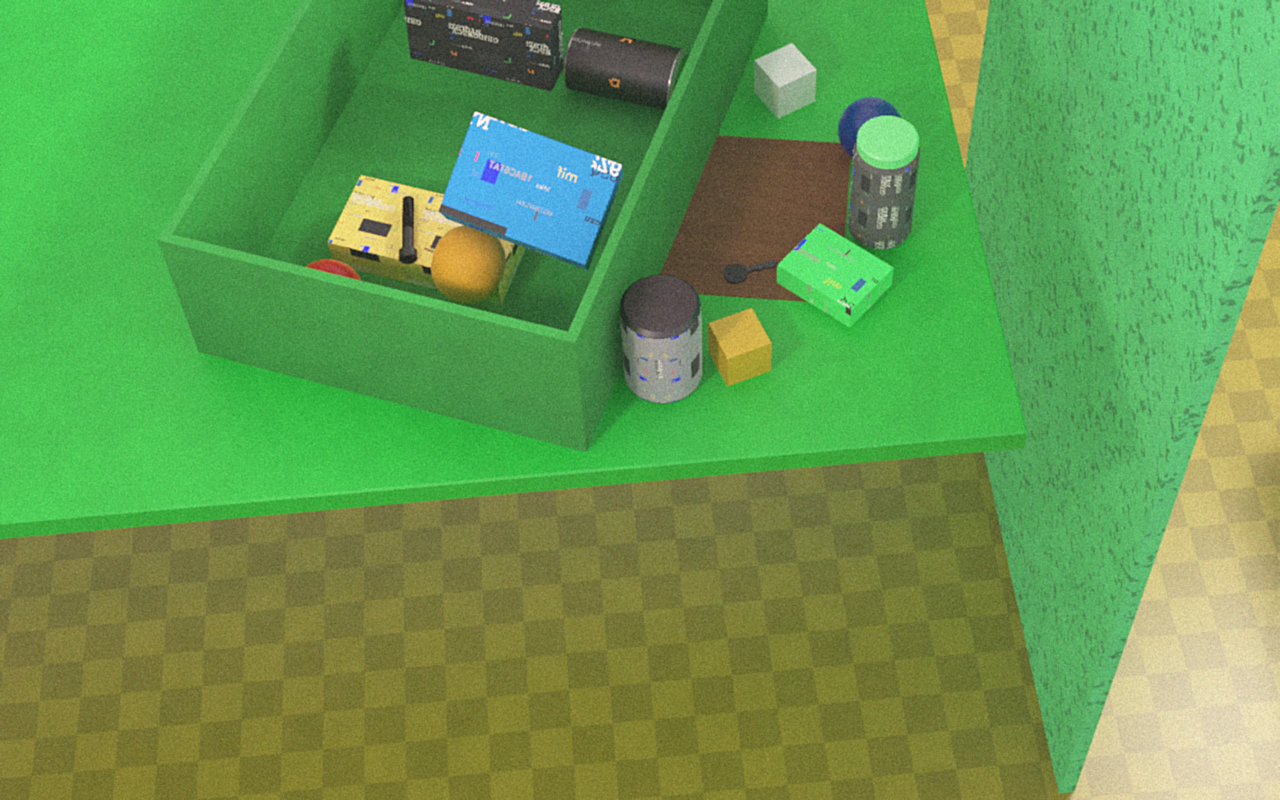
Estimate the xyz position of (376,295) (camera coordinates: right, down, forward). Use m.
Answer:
(-0.232, -0.092, 1.740)

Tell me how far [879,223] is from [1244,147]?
425mm

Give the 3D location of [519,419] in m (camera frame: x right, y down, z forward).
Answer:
(-0.111, 0.018, 1.830)

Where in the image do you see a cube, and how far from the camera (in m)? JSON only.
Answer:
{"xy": [739, 347], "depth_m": 1.846}

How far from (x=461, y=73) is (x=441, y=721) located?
904 mm

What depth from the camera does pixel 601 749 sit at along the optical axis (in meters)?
2.558

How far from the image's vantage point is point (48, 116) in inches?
83.13

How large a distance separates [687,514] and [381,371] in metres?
0.985

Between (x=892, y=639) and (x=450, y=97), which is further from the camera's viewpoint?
(x=892, y=639)

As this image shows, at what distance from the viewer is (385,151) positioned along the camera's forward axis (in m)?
2.061

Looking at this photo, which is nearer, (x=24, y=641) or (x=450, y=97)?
(x=450, y=97)

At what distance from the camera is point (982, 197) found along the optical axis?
2.651m

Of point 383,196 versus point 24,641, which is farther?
point 24,641

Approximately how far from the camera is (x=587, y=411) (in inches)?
70.98

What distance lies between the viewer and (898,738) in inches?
100.45

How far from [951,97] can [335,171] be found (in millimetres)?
1432

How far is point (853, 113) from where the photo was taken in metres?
1.988

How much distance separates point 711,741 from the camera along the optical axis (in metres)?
2.558

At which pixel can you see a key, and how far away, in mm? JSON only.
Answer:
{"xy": [742, 271], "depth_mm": 1949}
